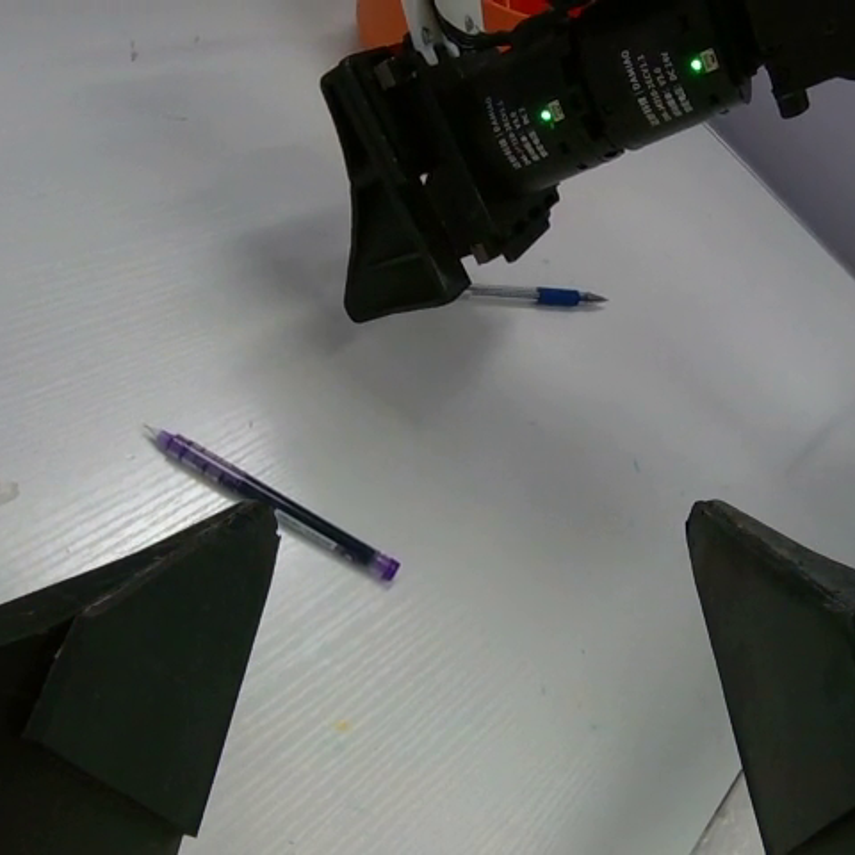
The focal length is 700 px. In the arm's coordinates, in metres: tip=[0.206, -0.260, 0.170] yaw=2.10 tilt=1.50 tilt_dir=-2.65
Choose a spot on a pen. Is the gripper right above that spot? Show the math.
Pen: pixel (175, 446)
Going straight down, the gripper lands at: (329, 695)
Offset right in the image ≈ -0.078 m
Offset up in the image ≈ 0.090 m
Image right, in the arm's axes = (cos(yaw), sin(yaw)) = (cos(2.10), sin(2.10)) = (-0.505, 0.863)
Image up, in the arm's axes = (-sin(yaw), cos(yaw)) = (-0.863, -0.505)
Move = offset right × image right + offset up × image up = -0.078 × (-0.505, 0.863) + 0.090 × (-0.863, -0.505) = (-0.038, -0.113) m
Target = tip + move = (0.206, -0.260) + (-0.038, -0.113) = (0.168, -0.373) m
Length of the move = √((-0.038)² + (-0.113)²) = 0.119 m
Lined up (within 0.02 m)? 0.119 ≥ 0.02, so no
